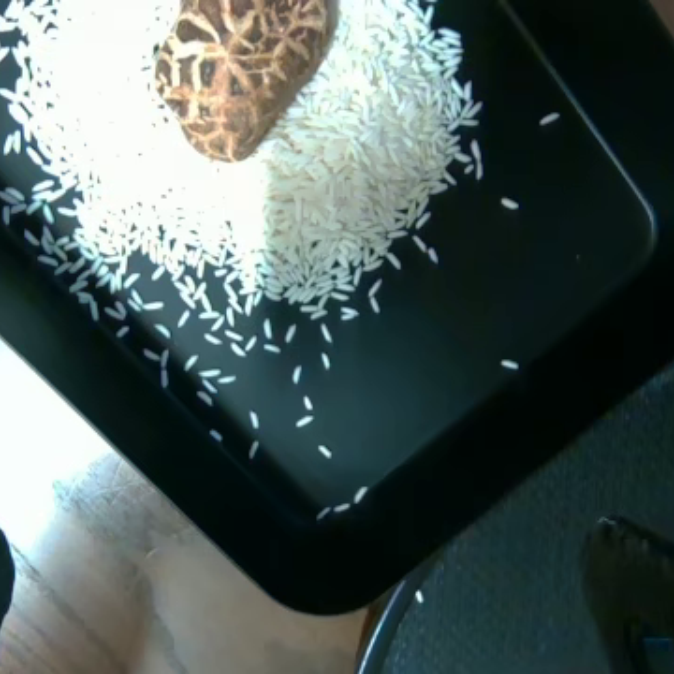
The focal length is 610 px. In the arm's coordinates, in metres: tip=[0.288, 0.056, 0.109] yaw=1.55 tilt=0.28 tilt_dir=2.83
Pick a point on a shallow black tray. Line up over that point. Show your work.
Shallow black tray: pixel (594, 188)
Spot straight below the gripper: (267, 370)
Error right in the picture ≈ 0.110 m
Error up in the picture ≈ 0.063 m
Picture right, in the arm's axes = (cos(yaw), sin(yaw)) = (cos(1.55), sin(1.55)) = (0.021, 1.000)
Picture up, in the arm's axes = (-sin(yaw), cos(yaw)) = (-1.000, 0.021)
Move = error right × picture right + error up × picture up = 0.110 × (0.021, 1.000) + 0.063 × (-1.000, 0.021) = (-0.061, 0.111) m
New position = tip + move = (0.288, 0.056) + (-0.061, 0.111) = (0.227, 0.167) m
Distance to move = √((-0.061)² + 0.111²) = 0.127 m
Lined up to begin with (within 0.02 m)? 0.127 ≥ 0.02, so no
